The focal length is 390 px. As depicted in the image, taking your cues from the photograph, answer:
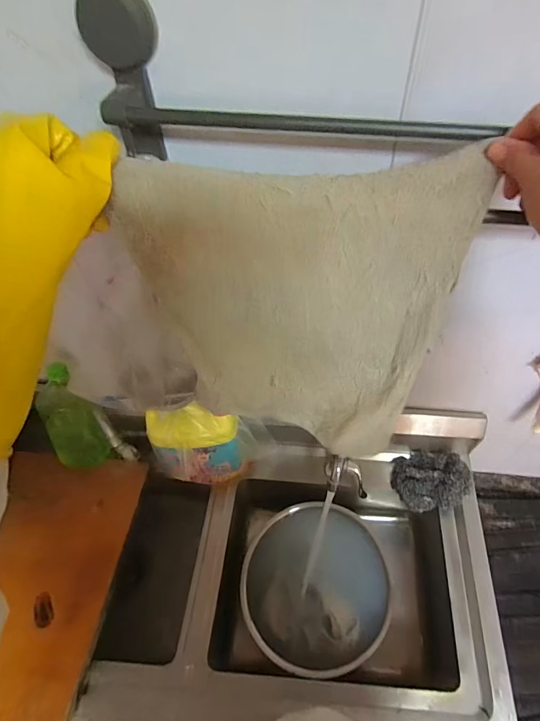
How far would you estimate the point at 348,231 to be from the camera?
327 millimetres

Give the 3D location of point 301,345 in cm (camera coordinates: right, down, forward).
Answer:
(3.5, -1.6, 40.9)

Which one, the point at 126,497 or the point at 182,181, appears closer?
the point at 182,181

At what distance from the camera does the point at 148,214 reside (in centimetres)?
32.3

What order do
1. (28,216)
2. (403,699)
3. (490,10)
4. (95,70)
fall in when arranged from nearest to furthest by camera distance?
(28,216) → (490,10) → (95,70) → (403,699)

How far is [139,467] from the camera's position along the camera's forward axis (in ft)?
2.657

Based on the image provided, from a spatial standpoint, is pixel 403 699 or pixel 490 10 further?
pixel 403 699

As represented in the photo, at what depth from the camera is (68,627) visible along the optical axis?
26.03 inches

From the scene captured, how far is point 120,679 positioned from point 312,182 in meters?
0.761

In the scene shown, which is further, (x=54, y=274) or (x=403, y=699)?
(x=403, y=699)

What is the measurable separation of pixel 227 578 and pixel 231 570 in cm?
1.5

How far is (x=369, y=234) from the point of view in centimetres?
32.6

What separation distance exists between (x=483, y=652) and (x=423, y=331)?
58.1cm

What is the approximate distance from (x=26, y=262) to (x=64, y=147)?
95 mm

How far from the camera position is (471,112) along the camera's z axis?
0.351 metres

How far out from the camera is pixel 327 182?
0.313m

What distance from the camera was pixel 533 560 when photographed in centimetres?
84.0

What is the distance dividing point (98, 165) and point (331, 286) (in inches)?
8.06

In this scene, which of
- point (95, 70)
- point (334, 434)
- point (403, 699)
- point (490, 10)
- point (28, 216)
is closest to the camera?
point (28, 216)

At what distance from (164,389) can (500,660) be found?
0.675m

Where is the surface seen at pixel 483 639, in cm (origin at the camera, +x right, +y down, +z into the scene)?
(35.2, 45.7, 60.9)

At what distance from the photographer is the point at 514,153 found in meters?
0.279

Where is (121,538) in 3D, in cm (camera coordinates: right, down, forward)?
(-26.5, 32.5, 74.1)
